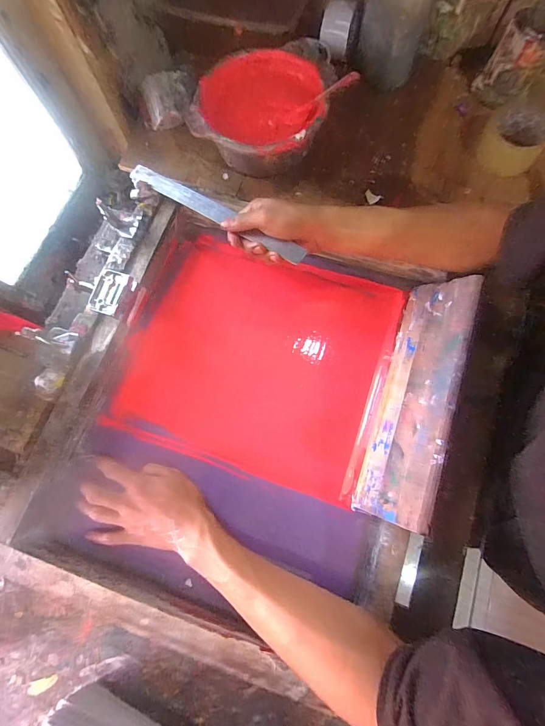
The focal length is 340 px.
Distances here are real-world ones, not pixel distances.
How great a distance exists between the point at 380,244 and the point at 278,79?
33.1 cm

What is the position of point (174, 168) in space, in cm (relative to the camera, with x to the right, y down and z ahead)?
(-16.5, -32.6, 57.1)

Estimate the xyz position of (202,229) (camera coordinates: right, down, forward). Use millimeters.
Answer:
(-109, -208, 531)

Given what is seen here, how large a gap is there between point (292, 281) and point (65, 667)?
55.3 centimetres

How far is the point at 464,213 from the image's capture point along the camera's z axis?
1.355 ft

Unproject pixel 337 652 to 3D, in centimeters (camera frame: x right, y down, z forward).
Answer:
(5.7, 25.6, 30.1)

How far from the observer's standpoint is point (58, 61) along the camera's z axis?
52.0 centimetres

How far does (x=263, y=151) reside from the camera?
489mm

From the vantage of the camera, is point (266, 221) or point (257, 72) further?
point (257, 72)

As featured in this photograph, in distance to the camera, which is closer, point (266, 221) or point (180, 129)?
point (266, 221)

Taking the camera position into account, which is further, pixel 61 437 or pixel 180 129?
pixel 180 129

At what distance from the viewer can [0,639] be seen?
1.306ft

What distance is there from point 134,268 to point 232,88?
12.47 inches

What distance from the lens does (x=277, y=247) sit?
1.373ft

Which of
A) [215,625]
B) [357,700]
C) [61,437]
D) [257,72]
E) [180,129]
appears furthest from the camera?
[180,129]

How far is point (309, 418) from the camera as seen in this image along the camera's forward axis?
0.477m

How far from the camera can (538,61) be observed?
1.678 feet

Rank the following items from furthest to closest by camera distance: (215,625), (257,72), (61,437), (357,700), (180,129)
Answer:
(180,129), (257,72), (61,437), (215,625), (357,700)

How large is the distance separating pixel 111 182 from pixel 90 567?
0.681 m

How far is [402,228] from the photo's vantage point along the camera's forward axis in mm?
421

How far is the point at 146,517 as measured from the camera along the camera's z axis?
0.398m

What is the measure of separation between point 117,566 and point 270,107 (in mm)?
674

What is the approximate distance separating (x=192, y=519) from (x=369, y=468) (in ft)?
0.704
